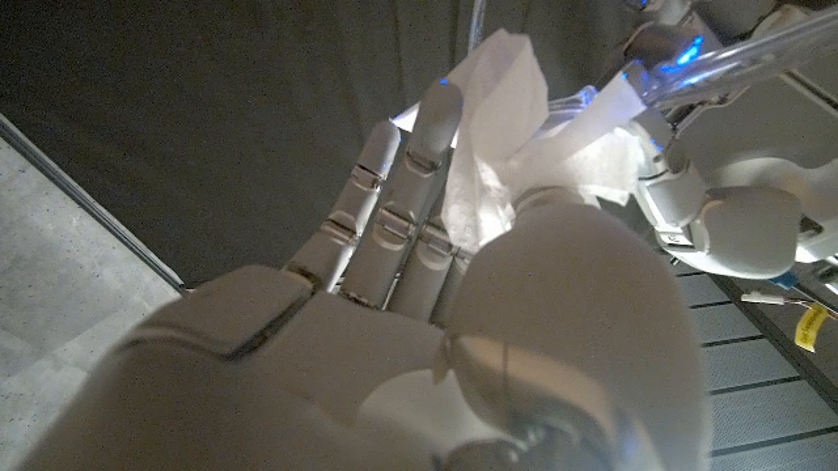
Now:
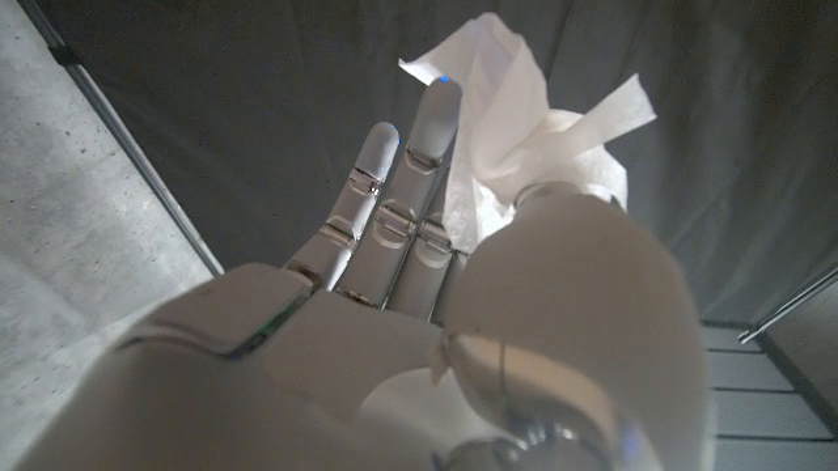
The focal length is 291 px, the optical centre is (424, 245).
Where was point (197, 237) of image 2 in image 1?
[141, 247]
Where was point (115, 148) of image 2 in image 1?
[24, 164]
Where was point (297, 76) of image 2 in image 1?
[207, 66]
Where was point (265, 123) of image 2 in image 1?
[184, 119]
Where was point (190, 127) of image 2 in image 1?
[104, 132]
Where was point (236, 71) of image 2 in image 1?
[139, 67]
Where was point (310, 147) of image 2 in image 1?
[238, 137]
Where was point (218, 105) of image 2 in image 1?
[128, 105]
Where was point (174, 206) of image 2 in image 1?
[108, 217]
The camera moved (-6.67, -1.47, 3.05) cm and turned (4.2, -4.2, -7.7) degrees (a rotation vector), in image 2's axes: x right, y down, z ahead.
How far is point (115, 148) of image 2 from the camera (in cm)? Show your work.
Same point in image 1: (24, 164)
Lens distortion: small
Corrected for the turn = (24, 164) rotated by (-4.2, 4.2, 7.7) degrees = (99, 147)
Shift in x = 99 - 115 = -16 px
Pixels from centre = 99 - 424 = -325 px
Depth = (focal length * move right - pixels from centre * move ahead) / shift = (291 * (-6.67) - (-325) * 3.05) / (-16) = (-1940.97 - (-991.25)) / (-16) = -949.72 / (-16) = 59.4 cm
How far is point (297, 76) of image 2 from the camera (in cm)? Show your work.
Same point in image 1: (207, 66)
Lens distortion: small, but non-square pixels can throw off triangulation
Depth ~ 46.8 cm
